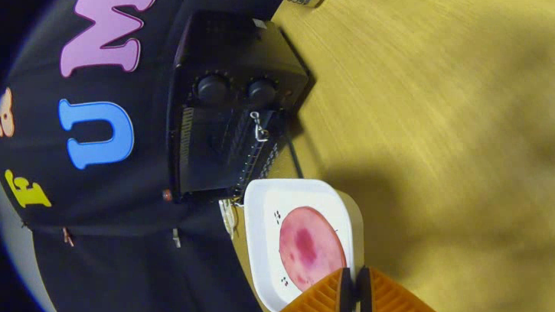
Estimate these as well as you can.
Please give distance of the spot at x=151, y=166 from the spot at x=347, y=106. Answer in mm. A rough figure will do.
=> 838 mm
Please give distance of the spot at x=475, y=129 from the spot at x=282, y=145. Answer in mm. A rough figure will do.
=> 295 mm
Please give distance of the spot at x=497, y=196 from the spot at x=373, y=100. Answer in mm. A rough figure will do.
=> 166 mm
